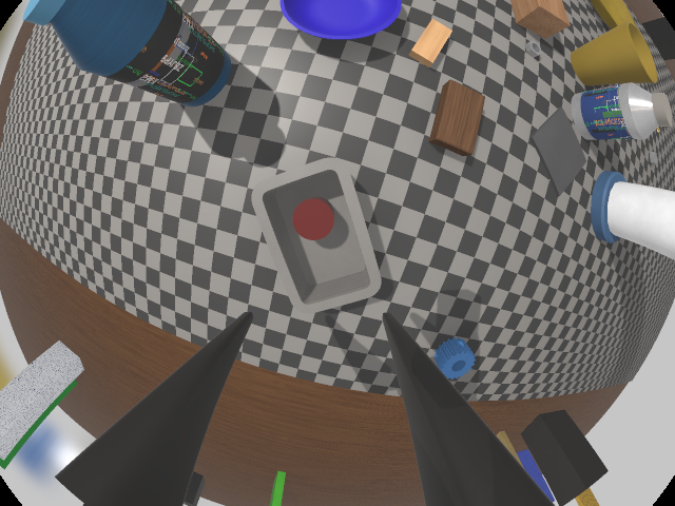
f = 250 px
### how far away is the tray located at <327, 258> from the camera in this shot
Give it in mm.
200 mm

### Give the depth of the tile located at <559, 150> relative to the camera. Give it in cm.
16.5 cm

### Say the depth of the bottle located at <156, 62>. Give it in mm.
86 mm

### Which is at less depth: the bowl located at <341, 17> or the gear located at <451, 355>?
The bowl

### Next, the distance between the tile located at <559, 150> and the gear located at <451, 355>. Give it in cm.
23.2 cm

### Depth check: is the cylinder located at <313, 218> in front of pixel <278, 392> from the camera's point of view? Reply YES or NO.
YES

